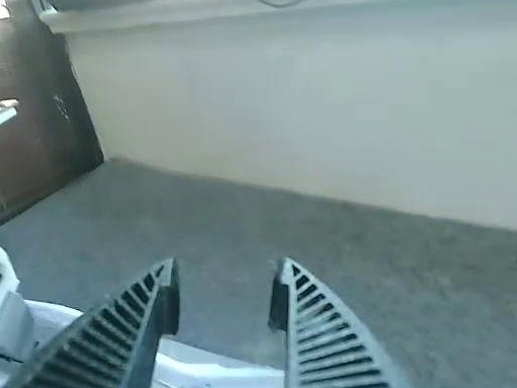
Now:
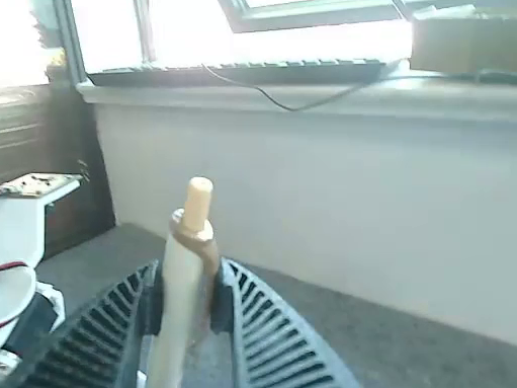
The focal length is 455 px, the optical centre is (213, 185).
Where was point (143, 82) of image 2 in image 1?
[110, 0]
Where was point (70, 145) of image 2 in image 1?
[43, 82]
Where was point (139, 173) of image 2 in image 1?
[122, 104]
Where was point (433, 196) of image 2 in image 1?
[446, 87]
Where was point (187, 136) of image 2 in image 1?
[168, 55]
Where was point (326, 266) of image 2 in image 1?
[332, 179]
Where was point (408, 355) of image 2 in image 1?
[425, 258]
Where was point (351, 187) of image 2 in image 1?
[354, 90]
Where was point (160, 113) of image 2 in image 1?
[135, 34]
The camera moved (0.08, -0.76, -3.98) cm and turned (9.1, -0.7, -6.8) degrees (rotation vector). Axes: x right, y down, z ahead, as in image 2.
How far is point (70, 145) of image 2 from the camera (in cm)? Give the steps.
Same point in image 1: (43, 82)
Lens distortion: small
Without the rotation = (43, 82) rotated by (-9.1, 0.7, 6.8) degrees = (62, 138)
Shift in x = 62 - 70 = -8 px, too small to triangulate
Depth ≈ 76.1 cm
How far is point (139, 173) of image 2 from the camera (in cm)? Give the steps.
Same point in image 1: (122, 104)
Lens distortion: small
Without the rotation = (122, 104) rotated by (-9.1, 0.7, 6.8) degrees = (135, 167)
Shift in y = 167 - 173 = -6 px, too small to triangulate
Depth ≈ 75.4 cm
